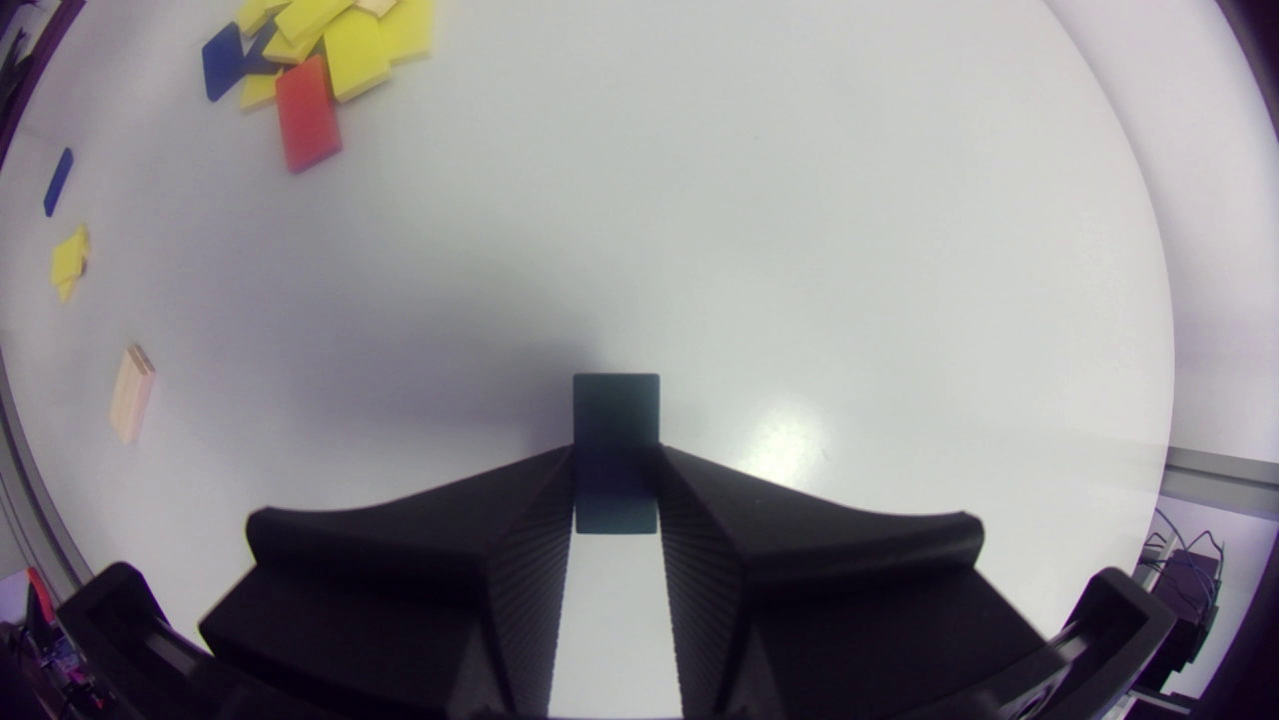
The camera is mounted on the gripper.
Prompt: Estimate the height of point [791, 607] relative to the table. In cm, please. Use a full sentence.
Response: Point [791, 607] is 9.9 centimeters above the table.

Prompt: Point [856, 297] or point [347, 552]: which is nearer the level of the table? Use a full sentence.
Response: The one that's lower is point [856, 297].

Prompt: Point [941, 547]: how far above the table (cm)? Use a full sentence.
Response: Measured up from the table, point [941, 547] is at 10.1 centimeters.

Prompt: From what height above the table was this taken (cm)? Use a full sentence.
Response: The camera is 14.0 centimeters above the table.

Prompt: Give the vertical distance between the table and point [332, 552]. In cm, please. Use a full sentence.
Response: Relative to the table, the height of point [332, 552] is 9.2 centimeters.

